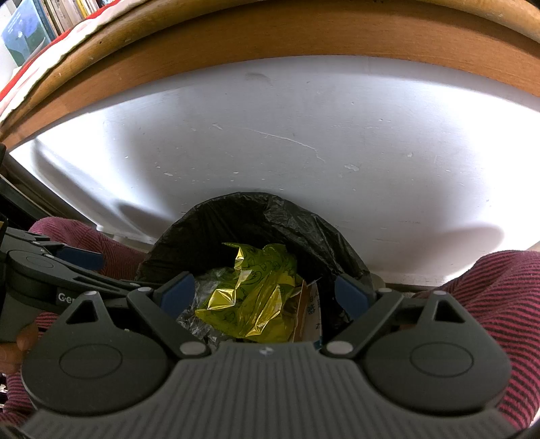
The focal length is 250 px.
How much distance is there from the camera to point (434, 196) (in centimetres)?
21.5

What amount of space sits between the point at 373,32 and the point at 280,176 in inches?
6.94

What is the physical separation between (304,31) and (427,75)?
86 mm

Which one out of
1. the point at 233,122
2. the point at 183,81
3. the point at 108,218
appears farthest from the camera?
the point at 108,218

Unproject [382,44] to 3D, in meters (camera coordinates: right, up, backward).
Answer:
(0.061, 0.090, -0.099)

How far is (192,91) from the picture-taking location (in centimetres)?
18.4

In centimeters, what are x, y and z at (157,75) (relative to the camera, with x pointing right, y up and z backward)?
(-8.0, 10.3, -15.1)

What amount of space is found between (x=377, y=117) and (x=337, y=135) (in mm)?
38

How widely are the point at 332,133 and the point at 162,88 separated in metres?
0.15

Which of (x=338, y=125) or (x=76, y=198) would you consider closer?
(x=338, y=125)

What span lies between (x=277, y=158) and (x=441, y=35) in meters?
0.18

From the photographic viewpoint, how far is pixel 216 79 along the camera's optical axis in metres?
0.17

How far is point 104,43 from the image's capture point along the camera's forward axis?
11.2 centimetres

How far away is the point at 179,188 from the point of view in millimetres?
340

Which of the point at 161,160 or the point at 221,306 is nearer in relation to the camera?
the point at 221,306

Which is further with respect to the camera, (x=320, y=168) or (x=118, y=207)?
(x=118, y=207)

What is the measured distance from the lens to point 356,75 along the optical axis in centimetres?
14.0

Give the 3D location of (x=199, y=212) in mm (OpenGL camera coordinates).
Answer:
(-82, 4, -299)

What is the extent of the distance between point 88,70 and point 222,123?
138 millimetres

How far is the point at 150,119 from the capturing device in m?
0.22

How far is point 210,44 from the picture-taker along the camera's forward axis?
0.406 ft

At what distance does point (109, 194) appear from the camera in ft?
1.43

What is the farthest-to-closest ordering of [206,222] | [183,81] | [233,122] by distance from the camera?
[206,222]
[233,122]
[183,81]
